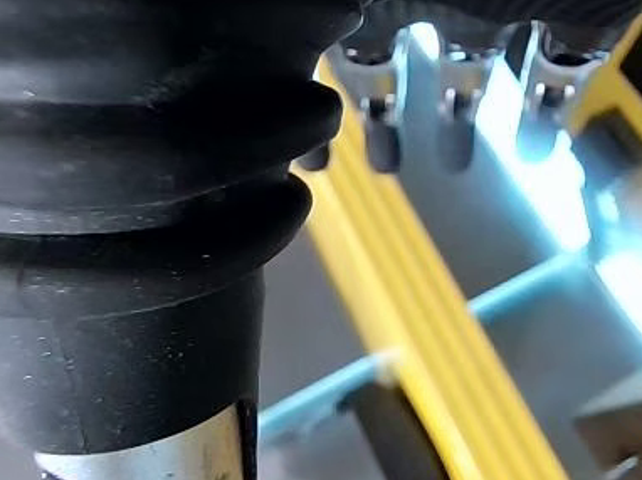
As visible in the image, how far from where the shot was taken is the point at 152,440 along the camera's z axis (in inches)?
3.36

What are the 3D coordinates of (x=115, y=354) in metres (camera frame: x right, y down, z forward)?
(-0.028, 0.016, 0.075)

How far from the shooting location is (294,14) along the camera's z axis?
0.056 metres

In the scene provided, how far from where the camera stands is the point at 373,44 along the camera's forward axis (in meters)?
0.126

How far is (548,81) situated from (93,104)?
113mm

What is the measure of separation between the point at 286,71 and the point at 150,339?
0.041 meters

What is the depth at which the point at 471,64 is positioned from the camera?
13.0cm

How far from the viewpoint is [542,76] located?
0.126 m

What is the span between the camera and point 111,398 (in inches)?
3.12

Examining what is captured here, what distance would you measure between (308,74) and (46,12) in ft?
0.098

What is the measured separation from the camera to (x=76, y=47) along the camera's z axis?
4.9 centimetres

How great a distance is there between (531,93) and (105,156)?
0.118 meters

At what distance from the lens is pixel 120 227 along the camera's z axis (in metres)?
0.064

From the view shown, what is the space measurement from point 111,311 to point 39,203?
15 millimetres

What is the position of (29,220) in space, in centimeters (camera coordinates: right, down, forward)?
(-3.3, -0.2, 6.3)

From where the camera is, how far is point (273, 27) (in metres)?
0.056

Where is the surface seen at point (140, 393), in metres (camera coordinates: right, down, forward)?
(-0.026, 0.022, 0.080)
